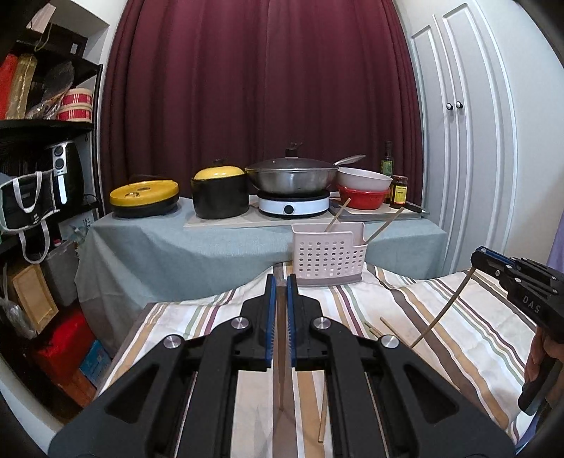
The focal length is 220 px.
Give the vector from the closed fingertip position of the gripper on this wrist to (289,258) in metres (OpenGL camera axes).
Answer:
(0.022, -0.053, -0.504)

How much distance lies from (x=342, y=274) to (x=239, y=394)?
0.373 metres

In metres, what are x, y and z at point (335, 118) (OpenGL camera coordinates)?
(0.279, 0.573, -1.015)

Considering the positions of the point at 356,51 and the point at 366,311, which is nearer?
the point at 366,311

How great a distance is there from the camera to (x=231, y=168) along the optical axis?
723mm

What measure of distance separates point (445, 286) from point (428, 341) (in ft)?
0.788

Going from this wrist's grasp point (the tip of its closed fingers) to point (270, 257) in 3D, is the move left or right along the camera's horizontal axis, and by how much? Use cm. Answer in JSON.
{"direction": "left", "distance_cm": 3.4}

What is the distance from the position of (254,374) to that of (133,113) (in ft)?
4.189

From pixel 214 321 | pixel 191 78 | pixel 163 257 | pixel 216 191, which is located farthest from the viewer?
pixel 191 78

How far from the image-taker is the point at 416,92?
81.3cm

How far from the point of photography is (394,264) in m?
0.658

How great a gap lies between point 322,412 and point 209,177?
2.270ft

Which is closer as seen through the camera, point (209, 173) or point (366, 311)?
point (366, 311)

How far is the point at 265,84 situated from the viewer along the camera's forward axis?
0.900 metres

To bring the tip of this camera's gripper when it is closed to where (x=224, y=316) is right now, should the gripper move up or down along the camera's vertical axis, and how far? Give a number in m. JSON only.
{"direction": "down", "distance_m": 0.152}

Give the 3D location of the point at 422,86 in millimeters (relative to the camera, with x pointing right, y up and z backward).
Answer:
(799, 804, -843)

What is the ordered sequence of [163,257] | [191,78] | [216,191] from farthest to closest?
1. [191,78]
2. [216,191]
3. [163,257]

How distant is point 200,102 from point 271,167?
2.204 feet

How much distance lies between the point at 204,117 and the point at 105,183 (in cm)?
65.2

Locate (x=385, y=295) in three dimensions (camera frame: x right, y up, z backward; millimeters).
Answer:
(249, -163, -468)

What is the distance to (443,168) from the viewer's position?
848 mm

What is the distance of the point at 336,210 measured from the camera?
29.52 inches

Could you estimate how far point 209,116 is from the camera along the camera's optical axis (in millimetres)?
952

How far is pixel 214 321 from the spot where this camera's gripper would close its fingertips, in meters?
0.349

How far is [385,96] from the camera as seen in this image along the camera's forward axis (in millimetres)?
901

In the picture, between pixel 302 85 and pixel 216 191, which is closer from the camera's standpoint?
pixel 216 191

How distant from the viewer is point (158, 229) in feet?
2.017
